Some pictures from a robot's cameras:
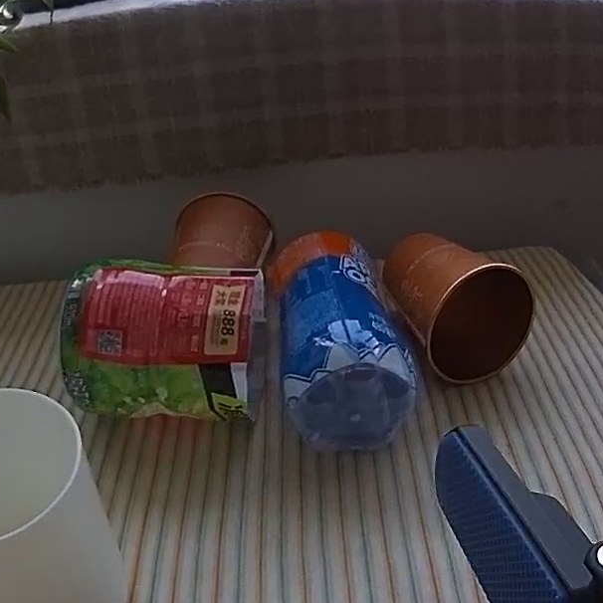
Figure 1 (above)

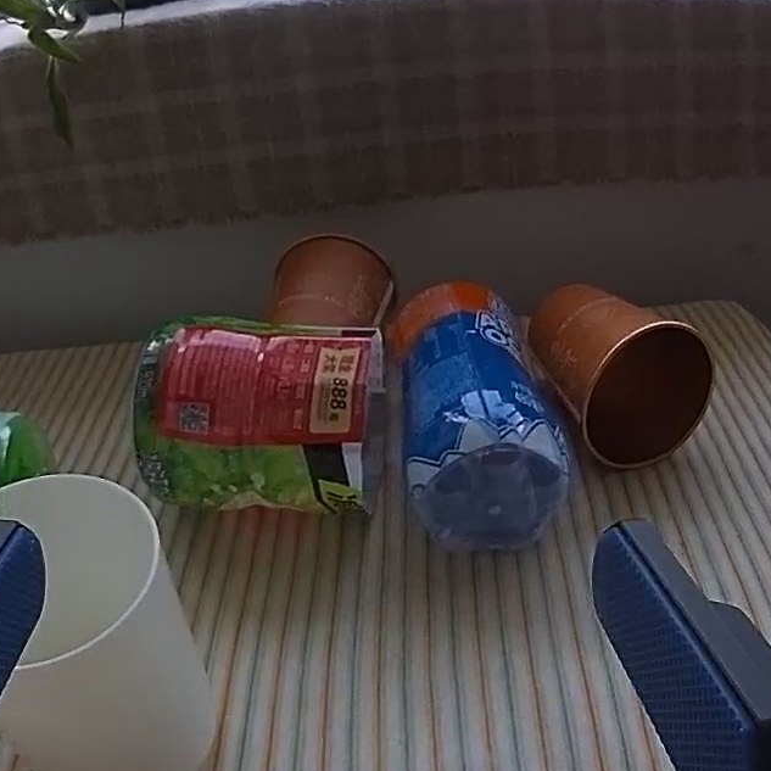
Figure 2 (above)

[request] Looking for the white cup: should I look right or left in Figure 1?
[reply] left
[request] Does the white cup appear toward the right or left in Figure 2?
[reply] left
